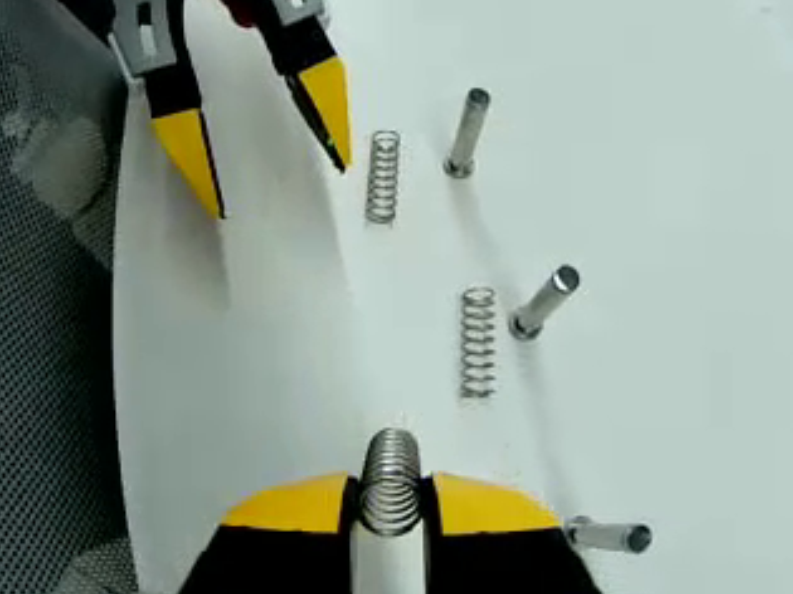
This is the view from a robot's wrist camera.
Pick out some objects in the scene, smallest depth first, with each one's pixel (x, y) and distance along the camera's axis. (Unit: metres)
metal pin: [582, 532]; 0.190 m
metal pin: [532, 315]; 0.230 m
metal pin: [459, 164]; 0.285 m

